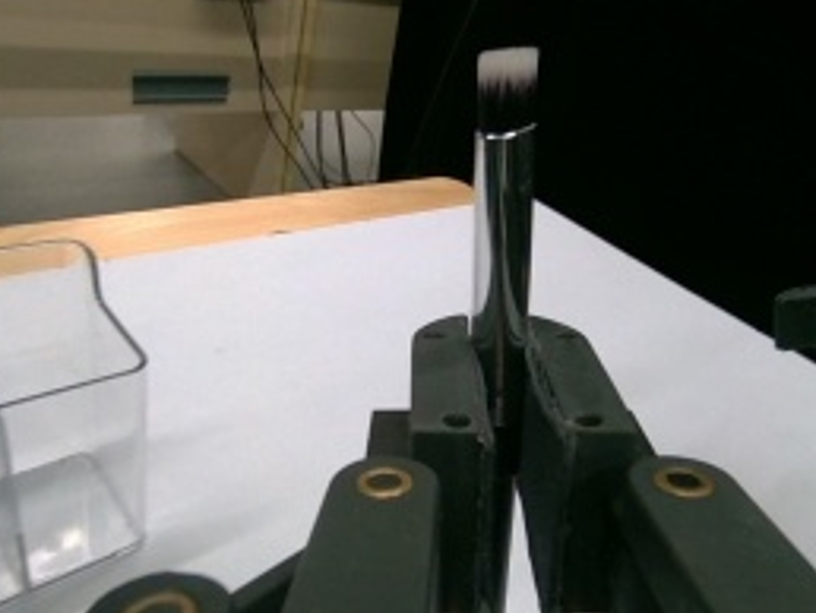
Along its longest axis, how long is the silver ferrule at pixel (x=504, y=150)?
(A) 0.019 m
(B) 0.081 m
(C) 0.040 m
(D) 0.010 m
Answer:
C
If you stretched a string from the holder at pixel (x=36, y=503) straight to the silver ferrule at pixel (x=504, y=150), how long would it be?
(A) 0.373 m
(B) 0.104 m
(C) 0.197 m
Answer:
C
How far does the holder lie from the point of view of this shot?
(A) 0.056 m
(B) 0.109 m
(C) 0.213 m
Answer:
C
